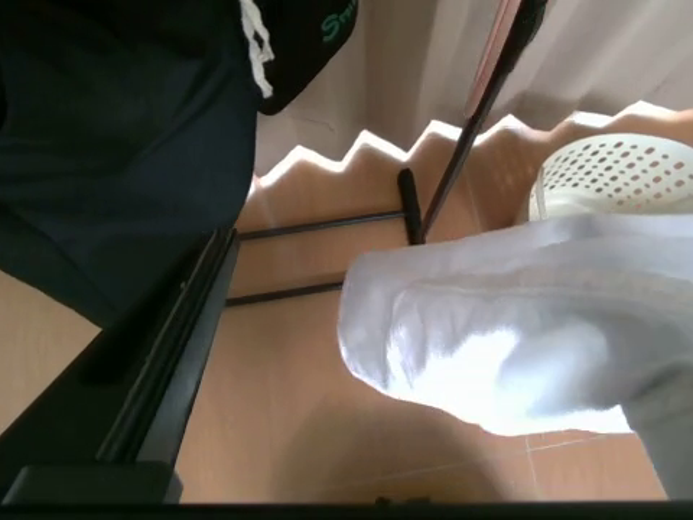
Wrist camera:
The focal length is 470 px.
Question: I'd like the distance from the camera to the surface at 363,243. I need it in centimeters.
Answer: Somewhere near 123.9 centimeters.

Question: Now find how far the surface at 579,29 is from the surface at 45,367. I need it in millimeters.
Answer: They're about 1406 millimeters apart.

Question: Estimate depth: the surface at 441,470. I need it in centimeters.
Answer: That's 110.1 centimeters.

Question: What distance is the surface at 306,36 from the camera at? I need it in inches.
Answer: About 22.1 inches from the camera.

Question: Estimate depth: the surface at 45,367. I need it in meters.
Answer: Approximately 1.180 meters.

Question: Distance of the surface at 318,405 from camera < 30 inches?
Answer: Nope

